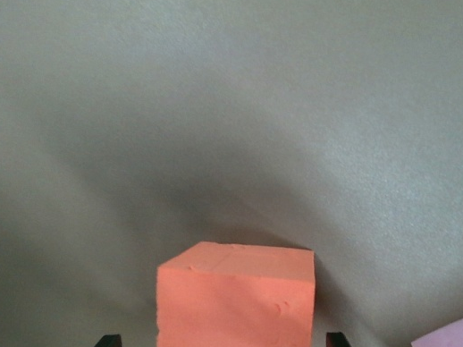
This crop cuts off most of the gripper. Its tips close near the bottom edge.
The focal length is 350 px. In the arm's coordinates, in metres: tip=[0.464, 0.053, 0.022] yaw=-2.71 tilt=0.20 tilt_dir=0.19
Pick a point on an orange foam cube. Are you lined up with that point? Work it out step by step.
Orange foam cube: pixel (234, 333)
Going straight down, the gripper lands at: (225, 339)
Offset right in the image ≈ 0.013 m
Offset up in the image ≈ 0.019 m
Image right, in the arm's axes = (cos(yaw), sin(yaw)) = (cos(-2.71), sin(-2.71)) = (-0.908, -0.418)
Image up, in the arm's axes = (-sin(yaw), cos(yaw)) = (0.418, -0.908)
Move = offset right · image right + offset up · image up = 0.013 · (-0.908, -0.418) + 0.019 · (0.418, -0.908) = (-0.004, -0.023) m
Target = tip + move = (0.464, 0.053) + (-0.004, -0.023) = (0.460, 0.030) m
Distance to move = √((-0.004)² + (-0.023)²) = 0.023 m
Lined up (within 0.02 m)? 0.023 ≥ 0.02, so no
